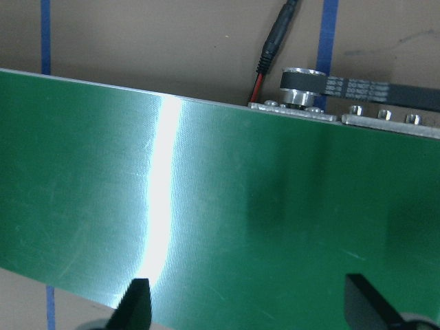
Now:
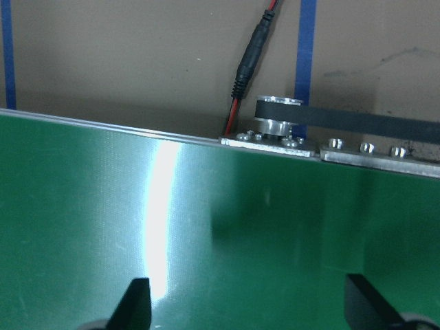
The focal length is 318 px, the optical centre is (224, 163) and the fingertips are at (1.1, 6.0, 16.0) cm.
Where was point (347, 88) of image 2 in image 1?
[366, 66]
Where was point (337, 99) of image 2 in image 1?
[356, 76]
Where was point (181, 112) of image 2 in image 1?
[208, 85]
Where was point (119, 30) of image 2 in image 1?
[152, 7]
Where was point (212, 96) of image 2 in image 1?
[237, 72]
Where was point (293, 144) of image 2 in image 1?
[316, 110]
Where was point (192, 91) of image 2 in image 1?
[219, 67]
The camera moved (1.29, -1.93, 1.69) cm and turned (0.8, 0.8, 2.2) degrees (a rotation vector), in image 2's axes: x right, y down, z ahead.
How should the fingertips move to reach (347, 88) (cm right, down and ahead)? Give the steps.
In image 1: (366, 66)
Lens distortion: small
Corrected for the turn = (366, 66) rotated by (-0.8, -0.8, -2.2) degrees = (356, 66)
Shift in y = 66 - 88 = -22 px
Pixels from centre = 66 - 163 = -97 px
Depth = (focal length * move down - pixels from centre * move ahead) / shift = (318 * (-1.93) - (-97) * 1.69) / (-22) = (-613.74 - (-163.93)) / (-22) = -449.81 / (-22) = 20.4 cm
Right of the camera = (x - centre x) * depth / focal length = (347 - 224) * 20.4 / 318 = 7.9 cm
Down from the camera = (y - centre y) * depth / focal length = (88 - 163) * 20.4 / 318 = -4.8 cm
From the fingertips = (right, down, depth) - fingertips = (7.9, -4.8, 20.4) - (1.1, 6.0, 16.0) = (6.8, -10.8, 4.4) cm
Between the fingers? no
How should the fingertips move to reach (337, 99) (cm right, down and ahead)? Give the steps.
In image 1: (356, 76)
Lens distortion: small
Corrected for the turn = (356, 76) rotated by (-0.8, -0.8, -2.2) degrees = (347, 76)
Shift in y = 76 - 99 = -23 px
Pixels from centre = 76 - 163 = -87 px
Depth = (focal length * move down - pixels from centre * move ahead) / shift = (318 * (-1.93) - (-87) * 1.69) / (-23) = (-613.74 - (-147.03)) / (-23) = -466.71 / (-23) = 20.3 cm
Right of the camera = (x - centre x) * depth / focal length = (337 - 224) * 20.3 / 318 = 7.2 cm
Down from the camera = (y - centre y) * depth / focal length = (99 - 163) * 20.3 / 318 = -4.1 cm
From the fingertips = (right, down, depth) - fingertips = (7.2, -4.1, 20.3) - (1.1, 6.0, 16.0) = (6.1, -10.1, 4.3) cm
Between the fingers? no
